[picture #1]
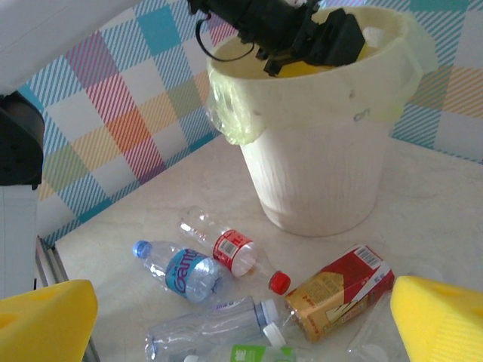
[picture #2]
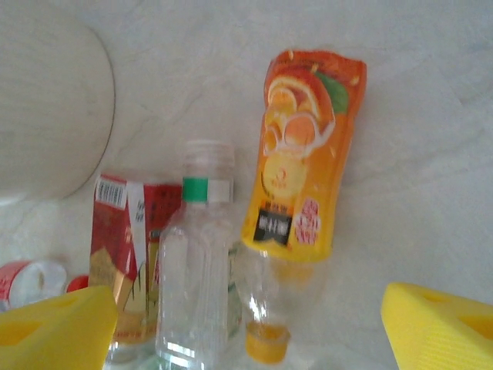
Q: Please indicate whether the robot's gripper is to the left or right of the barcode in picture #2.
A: right
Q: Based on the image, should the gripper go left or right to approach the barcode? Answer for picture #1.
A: right
